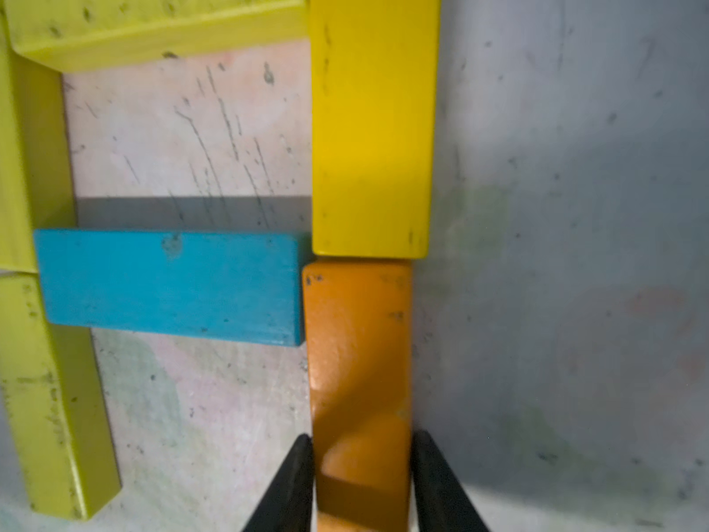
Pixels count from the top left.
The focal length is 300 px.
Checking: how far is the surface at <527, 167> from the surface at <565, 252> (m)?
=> 0.02 metres
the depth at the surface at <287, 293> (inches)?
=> 3 inches
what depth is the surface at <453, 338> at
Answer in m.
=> 0.09 metres
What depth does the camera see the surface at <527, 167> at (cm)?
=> 8 centimetres
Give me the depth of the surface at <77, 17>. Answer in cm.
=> 8 centimetres
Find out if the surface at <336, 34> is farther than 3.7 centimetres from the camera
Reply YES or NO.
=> YES
